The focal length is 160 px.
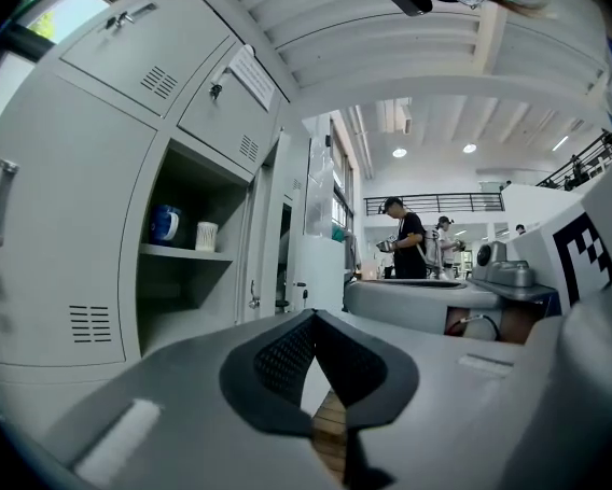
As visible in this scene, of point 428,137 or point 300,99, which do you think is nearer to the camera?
point 300,99

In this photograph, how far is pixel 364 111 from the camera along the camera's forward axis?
3.451 metres

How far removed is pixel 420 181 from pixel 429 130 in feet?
5.833

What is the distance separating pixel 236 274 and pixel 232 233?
0.127 metres

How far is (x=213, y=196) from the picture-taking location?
556mm

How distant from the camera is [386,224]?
211.69 inches

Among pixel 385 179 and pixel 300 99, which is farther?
pixel 385 179

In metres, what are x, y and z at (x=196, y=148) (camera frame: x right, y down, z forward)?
(-0.246, -0.210, 0.290)

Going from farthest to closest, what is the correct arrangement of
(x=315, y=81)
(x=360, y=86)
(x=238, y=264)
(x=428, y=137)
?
(x=428, y=137), (x=315, y=81), (x=360, y=86), (x=238, y=264)

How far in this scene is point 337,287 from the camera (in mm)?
1058

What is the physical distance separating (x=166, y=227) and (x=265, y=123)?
18.07 inches

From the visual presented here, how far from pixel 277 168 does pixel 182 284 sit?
68.3 cm

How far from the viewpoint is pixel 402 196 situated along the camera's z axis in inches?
201.50

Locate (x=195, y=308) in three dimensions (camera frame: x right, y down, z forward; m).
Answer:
(-0.412, 0.242, 0.535)

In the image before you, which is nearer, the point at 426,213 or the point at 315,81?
the point at 315,81

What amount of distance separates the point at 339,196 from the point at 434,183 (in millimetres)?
3860

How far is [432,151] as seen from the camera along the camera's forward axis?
174.14 inches

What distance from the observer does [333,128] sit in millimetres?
3768

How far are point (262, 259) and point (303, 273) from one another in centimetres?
53.4

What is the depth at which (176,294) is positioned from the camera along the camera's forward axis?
59.7 cm

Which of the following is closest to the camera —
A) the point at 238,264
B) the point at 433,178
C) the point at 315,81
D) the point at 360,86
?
the point at 238,264

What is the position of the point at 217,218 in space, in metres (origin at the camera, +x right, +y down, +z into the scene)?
(-0.313, -0.091, 0.532)

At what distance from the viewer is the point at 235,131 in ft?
1.231
